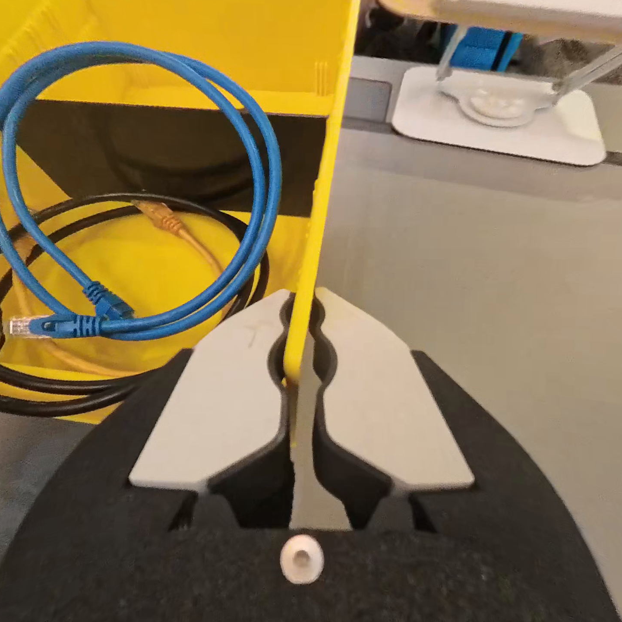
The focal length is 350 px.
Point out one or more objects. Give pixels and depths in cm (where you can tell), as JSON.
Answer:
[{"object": "yellow bin", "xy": [205, 16], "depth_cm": 25.8}, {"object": "cords", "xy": [125, 191]}]

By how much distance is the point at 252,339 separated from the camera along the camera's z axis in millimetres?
98

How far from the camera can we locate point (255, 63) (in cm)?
28.1

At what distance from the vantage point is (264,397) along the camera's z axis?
79mm

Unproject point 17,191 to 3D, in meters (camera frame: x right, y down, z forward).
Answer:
(-0.148, -0.060, 0.174)

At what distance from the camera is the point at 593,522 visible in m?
0.196

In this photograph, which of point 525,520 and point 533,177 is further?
point 533,177

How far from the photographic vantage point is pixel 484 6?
27.0 cm

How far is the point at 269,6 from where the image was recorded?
0.812 feet

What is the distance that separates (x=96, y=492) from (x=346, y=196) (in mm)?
323

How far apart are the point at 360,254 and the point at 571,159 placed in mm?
265

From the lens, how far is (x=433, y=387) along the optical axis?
0.273ft

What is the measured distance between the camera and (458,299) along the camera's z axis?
278 millimetres

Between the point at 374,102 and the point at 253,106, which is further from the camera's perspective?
the point at 374,102

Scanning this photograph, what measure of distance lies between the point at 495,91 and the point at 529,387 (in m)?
0.385

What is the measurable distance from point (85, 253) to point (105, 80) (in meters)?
0.152

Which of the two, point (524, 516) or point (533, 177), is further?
point (533, 177)

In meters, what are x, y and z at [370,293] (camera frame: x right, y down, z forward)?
(0.047, -0.014, 0.280)
